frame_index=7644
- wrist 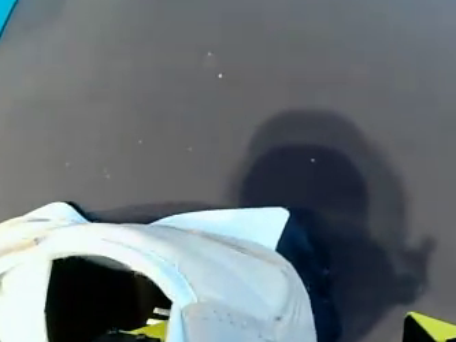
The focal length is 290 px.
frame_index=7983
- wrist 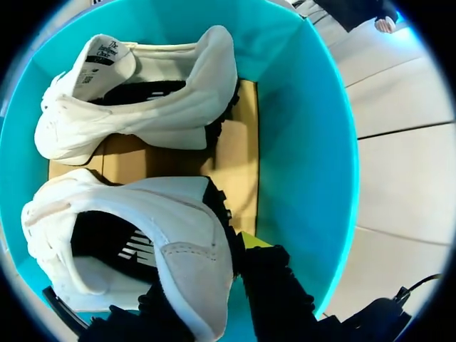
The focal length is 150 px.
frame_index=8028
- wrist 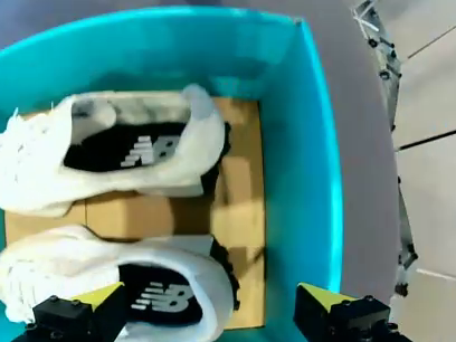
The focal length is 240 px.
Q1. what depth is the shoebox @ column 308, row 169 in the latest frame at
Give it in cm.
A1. About 17.0 cm

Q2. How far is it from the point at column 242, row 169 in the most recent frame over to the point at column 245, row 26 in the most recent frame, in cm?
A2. About 15.8 cm

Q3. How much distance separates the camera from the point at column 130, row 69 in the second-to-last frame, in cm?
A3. About 9.2 cm

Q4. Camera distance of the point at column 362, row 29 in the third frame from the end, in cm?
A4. About 15.5 cm

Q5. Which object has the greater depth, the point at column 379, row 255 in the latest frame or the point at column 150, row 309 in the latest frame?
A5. The point at column 379, row 255 in the latest frame

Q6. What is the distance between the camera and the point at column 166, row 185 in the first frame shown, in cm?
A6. About 17.0 cm

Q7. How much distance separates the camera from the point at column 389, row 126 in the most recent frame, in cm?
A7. About 33.2 cm

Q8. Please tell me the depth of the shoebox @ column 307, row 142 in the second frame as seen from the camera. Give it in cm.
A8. About 10.9 cm

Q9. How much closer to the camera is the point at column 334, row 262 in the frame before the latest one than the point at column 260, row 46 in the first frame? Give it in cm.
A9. 9.8 cm

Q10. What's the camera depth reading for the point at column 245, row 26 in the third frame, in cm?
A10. About 16.2 cm

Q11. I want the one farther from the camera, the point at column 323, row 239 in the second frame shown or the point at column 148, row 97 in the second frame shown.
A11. The point at column 148, row 97 in the second frame shown

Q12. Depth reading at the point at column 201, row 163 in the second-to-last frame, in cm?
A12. About 18.0 cm

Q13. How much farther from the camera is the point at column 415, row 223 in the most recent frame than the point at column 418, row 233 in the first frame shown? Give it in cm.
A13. 88.4 cm

